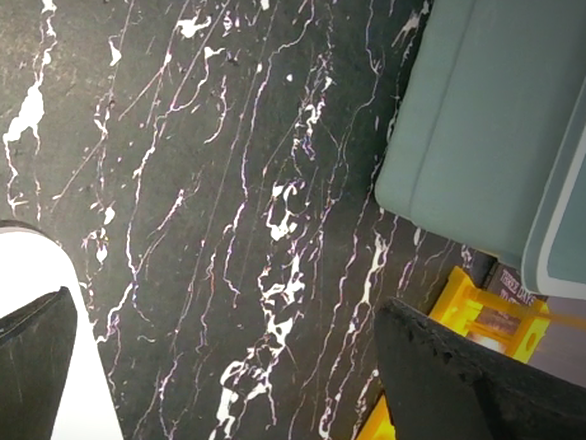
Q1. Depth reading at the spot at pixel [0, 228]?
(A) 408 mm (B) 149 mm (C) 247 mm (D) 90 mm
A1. C

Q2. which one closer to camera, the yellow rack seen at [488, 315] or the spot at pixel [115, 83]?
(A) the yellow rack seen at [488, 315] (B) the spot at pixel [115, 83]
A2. B

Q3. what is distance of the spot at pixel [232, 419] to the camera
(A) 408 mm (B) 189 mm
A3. A

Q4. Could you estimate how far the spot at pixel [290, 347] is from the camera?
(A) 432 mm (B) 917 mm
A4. A

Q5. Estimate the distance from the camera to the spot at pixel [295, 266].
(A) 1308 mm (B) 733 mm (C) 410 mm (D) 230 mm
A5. C

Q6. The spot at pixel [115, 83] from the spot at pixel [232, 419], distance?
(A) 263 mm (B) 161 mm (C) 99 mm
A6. A

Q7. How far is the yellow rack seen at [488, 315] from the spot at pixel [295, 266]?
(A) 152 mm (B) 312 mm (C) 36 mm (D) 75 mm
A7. B

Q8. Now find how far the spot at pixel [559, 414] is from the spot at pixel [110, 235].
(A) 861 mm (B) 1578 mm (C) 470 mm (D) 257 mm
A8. D

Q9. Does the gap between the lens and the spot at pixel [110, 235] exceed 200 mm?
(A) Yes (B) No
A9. A

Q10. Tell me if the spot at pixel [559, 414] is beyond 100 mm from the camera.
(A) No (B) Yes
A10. A

